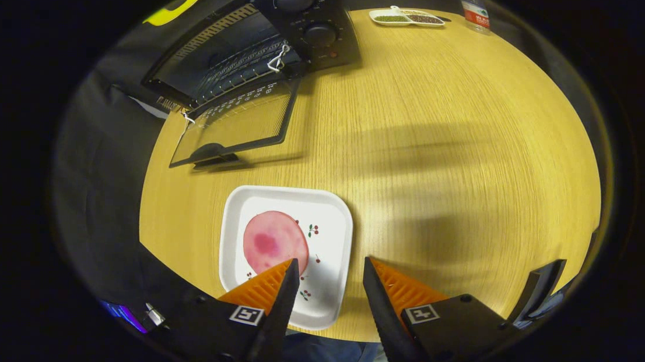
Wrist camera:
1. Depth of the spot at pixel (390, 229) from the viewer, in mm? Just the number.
150
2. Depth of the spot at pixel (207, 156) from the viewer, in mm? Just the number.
207
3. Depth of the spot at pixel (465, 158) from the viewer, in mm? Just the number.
134
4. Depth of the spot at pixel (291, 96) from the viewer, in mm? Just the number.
179
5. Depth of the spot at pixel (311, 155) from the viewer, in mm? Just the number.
195
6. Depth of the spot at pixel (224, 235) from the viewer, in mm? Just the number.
197
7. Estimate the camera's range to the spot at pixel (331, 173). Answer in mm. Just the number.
182
